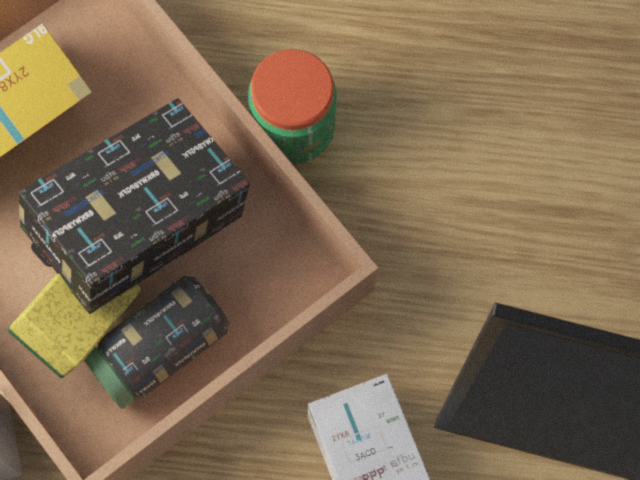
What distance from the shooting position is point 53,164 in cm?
132.4

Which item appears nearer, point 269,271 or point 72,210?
point 72,210

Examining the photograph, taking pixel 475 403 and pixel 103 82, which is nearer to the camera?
pixel 475 403

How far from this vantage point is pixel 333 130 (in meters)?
1.319

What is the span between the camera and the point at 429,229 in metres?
1.314

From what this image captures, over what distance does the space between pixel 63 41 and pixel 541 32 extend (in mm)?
436

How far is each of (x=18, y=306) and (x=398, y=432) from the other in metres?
0.347

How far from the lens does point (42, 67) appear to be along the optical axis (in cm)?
123.9

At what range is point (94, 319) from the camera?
1.214m

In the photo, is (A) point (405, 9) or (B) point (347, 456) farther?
(A) point (405, 9)

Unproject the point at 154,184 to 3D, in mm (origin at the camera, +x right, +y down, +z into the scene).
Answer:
(-133, -45, 1202)

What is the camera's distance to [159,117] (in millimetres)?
1231

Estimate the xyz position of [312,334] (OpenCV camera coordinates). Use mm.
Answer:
(-6, 80, 1270)

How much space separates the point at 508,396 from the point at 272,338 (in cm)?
27.4

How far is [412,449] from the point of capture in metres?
1.198

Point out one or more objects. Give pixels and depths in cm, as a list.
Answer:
- box (132, 204): 119.1 cm
- jar (294, 103): 124.5 cm

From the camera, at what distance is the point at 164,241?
3.902 ft

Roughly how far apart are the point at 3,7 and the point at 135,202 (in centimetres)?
24.8
